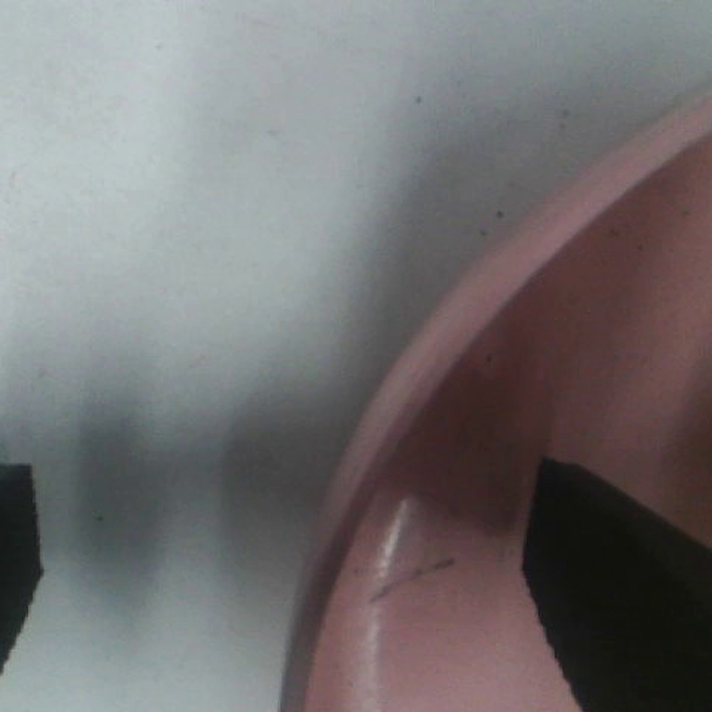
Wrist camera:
### How far sideways must you move the gripper to be aligned with the plate at (579, 341)?
(A) 0.046 m to the right
(B) 0.046 m to the left
A

